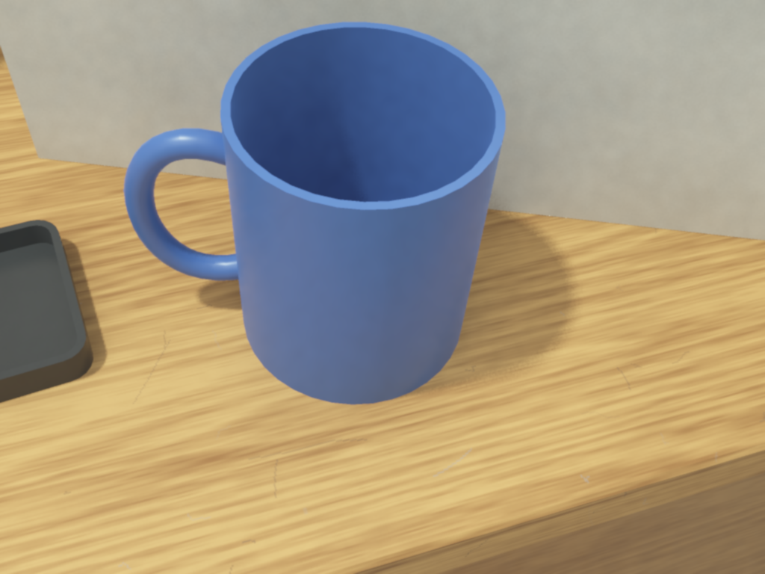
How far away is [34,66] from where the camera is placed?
352mm

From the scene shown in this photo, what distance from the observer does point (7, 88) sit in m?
0.422

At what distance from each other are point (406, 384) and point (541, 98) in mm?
123

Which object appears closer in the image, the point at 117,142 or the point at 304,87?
the point at 304,87

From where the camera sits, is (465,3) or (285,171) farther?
(285,171)

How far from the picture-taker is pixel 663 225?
387mm

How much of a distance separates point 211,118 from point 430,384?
0.474 ft

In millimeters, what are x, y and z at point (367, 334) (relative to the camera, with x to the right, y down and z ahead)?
(-5, 16, 288)

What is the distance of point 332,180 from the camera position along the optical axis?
348mm

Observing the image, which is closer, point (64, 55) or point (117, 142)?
point (64, 55)

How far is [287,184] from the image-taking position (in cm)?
24.5

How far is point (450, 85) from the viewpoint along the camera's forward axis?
0.297 meters

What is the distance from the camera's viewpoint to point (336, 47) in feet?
0.980

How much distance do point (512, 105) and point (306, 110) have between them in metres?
0.084

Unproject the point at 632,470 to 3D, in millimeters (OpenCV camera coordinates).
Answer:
(90, 66, 313)

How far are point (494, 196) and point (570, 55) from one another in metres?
0.079

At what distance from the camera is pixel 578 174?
1.208ft
